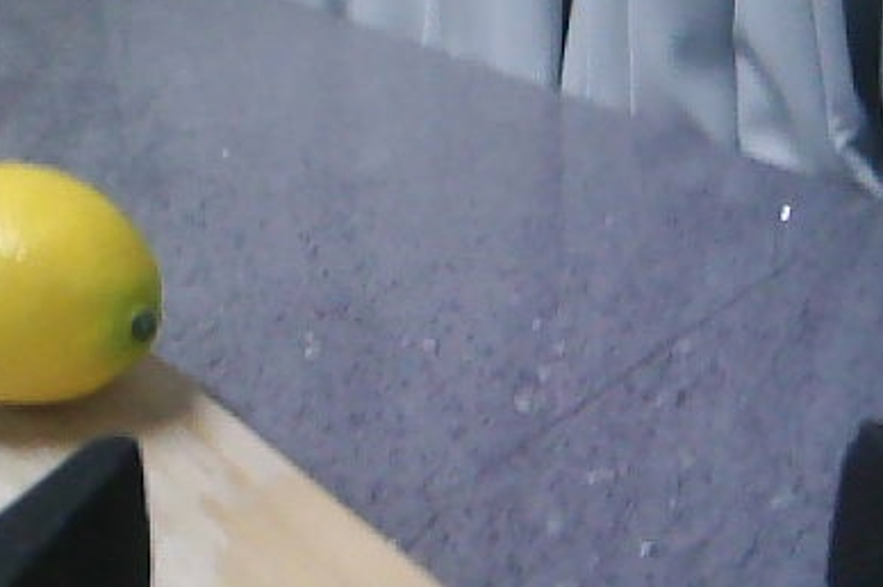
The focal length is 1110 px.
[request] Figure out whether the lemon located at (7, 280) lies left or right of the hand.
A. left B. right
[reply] A. left
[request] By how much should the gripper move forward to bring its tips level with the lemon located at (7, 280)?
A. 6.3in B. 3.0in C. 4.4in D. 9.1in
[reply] A. 6.3in
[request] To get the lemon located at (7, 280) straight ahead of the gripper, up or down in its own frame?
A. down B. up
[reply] A. down
